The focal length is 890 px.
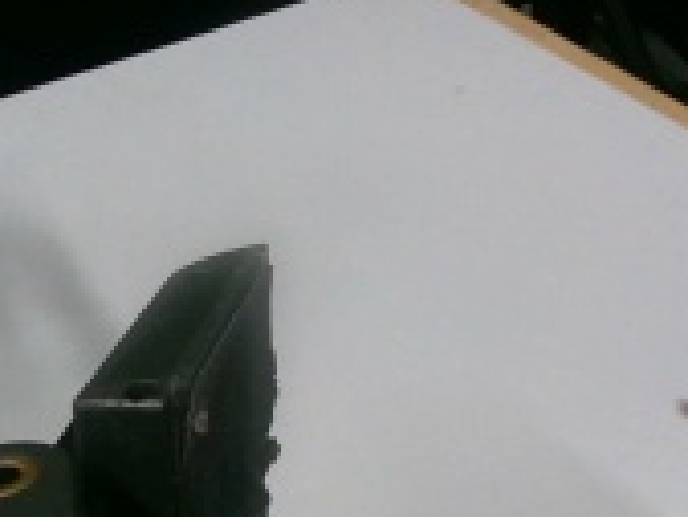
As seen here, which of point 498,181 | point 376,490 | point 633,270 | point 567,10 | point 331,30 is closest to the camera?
point 376,490

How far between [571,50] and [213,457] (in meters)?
0.60

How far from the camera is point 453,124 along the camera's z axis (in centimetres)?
54.2

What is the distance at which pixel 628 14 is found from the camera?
156.2 centimetres

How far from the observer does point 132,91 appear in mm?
606

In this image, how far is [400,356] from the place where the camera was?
0.40 metres

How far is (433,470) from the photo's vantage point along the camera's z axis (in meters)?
0.35

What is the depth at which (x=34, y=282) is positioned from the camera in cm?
46.4

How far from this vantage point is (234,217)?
0.49 meters

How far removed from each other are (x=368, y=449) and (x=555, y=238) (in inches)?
6.37

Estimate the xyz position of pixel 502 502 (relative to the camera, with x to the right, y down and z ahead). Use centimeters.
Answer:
(6.2, 9.5, 33.8)

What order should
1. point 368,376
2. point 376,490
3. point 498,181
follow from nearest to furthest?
point 376,490
point 368,376
point 498,181

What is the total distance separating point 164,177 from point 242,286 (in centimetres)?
44.8

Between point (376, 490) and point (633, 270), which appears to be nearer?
point (376, 490)

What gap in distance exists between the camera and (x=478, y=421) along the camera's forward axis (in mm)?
369

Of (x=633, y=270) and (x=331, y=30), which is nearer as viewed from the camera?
(x=633, y=270)

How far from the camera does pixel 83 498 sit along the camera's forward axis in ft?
0.22

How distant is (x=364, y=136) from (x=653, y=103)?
194 mm

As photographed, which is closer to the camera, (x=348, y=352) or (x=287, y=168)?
(x=348, y=352)

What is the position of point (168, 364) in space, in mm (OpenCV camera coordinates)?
(-15, 9, 76)

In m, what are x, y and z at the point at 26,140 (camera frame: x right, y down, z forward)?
(-0.198, -0.074, 0.570)

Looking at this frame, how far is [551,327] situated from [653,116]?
0.20 metres

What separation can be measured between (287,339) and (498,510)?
0.13 m
